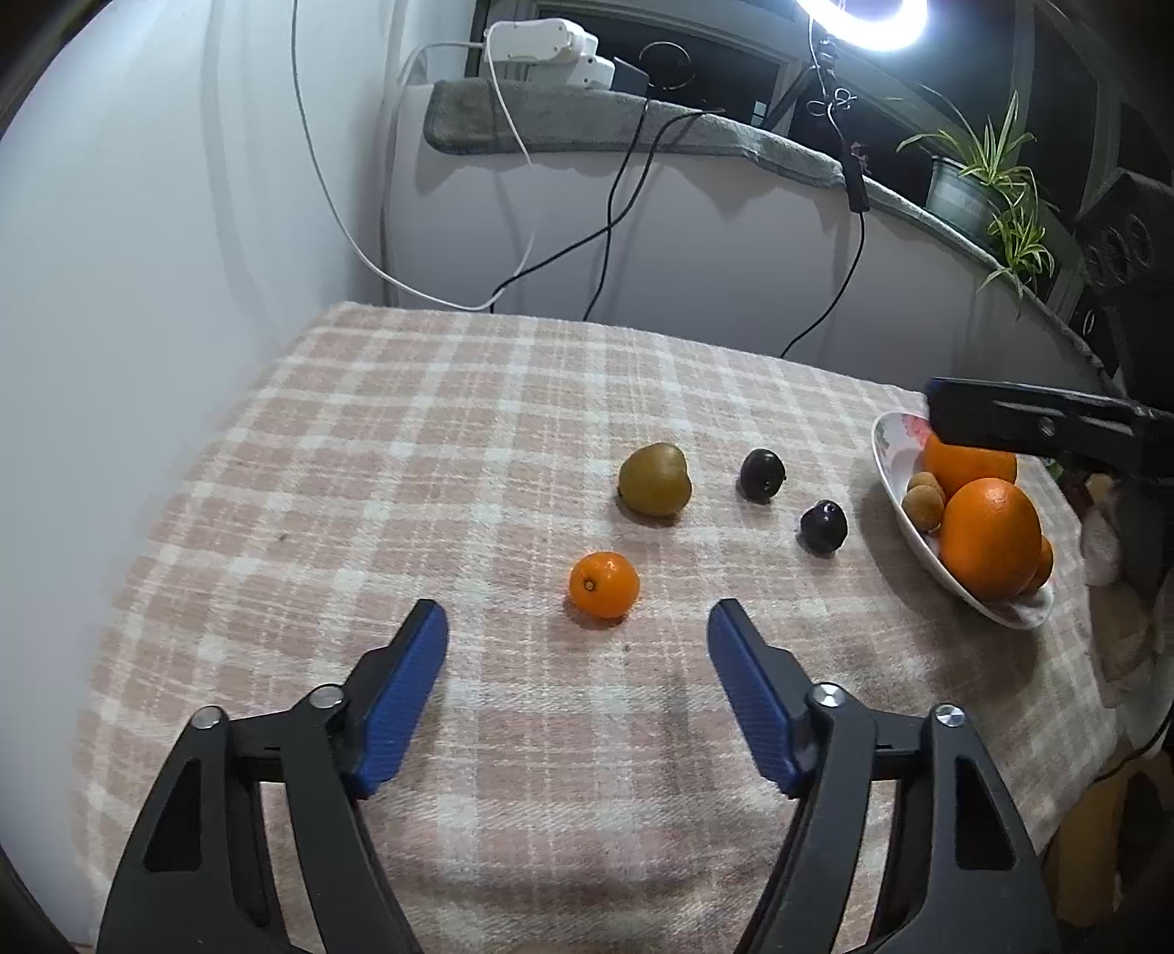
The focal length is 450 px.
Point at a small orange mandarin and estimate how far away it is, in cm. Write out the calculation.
Location: (605, 584)
Edge pixels: (569, 585), (639, 585)
Apparent size = 639 - 569 = 70 px
True size ≈ 2.5 cm
Depth = focal length × true size / apparent size = 450 × 2.5 / 70 = 16.1 cm
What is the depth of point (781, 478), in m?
0.214
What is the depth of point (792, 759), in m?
0.061
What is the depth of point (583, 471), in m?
0.216
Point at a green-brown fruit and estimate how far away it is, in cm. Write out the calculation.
Location: (654, 478)
Edge pixels: (645, 446), (661, 516)
Apparent size = √((661 - 645)² + (516 - 446)²) = 72 px
True size ≈ 3.1 cm
Depth = focal length × true size / apparent size = 450 × 3.1 / 72 = 19.4 cm
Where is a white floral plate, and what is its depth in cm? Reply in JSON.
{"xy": [899, 435], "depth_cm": 25.0}
